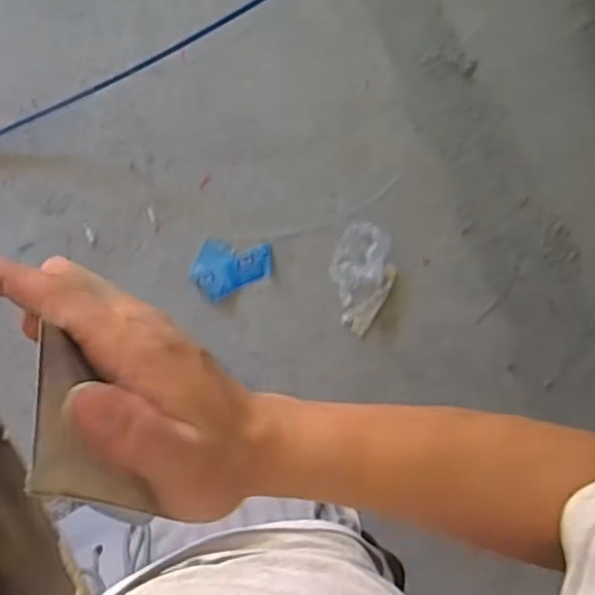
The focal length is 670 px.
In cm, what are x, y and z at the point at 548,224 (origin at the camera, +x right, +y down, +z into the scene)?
(55.1, -16.0, 147.2)

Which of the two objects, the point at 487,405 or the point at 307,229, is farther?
the point at 487,405

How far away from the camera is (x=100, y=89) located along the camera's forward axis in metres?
1.29

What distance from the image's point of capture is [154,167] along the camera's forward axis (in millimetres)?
1354

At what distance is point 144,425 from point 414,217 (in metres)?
1.24

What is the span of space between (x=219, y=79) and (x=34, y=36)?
362 mm

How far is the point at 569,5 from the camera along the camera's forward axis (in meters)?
1.39

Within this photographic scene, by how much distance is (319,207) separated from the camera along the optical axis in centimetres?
140.0

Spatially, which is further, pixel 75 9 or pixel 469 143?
pixel 469 143

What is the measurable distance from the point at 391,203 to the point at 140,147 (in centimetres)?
53.0

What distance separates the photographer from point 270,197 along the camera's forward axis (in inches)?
54.33

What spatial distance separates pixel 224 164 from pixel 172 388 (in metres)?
1.15

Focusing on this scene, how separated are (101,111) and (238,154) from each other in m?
0.28

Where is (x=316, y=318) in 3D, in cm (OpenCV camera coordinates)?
(4.0, 4.3, 139.2)

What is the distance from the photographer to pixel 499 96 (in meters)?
1.41

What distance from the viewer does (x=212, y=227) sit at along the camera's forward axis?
1.37m

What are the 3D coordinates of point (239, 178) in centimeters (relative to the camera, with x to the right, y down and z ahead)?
(-12.0, -24.3, 137.2)

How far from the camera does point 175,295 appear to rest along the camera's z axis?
4.469 ft

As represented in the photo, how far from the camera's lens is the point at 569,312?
4.798 ft

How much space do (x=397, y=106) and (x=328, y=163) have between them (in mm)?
198
